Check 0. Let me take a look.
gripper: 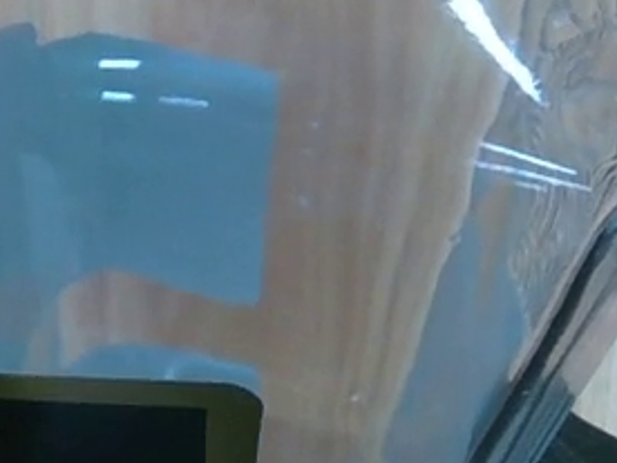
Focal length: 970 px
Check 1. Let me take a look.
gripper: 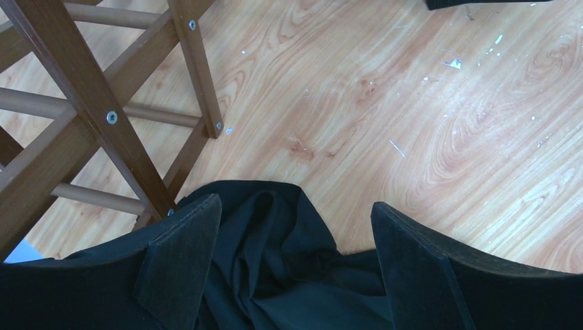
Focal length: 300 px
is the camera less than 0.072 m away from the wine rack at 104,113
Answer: no
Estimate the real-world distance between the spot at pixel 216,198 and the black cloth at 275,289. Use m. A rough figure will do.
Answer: 0.16 m
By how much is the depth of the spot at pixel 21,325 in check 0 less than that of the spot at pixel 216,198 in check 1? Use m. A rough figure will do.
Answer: 0.07 m
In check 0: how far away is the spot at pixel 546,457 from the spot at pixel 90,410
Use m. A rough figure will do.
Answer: 0.05 m
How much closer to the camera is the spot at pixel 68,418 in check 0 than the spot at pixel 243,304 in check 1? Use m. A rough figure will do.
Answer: 0.19 m
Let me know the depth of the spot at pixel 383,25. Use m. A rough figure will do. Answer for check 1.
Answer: 0.28 m
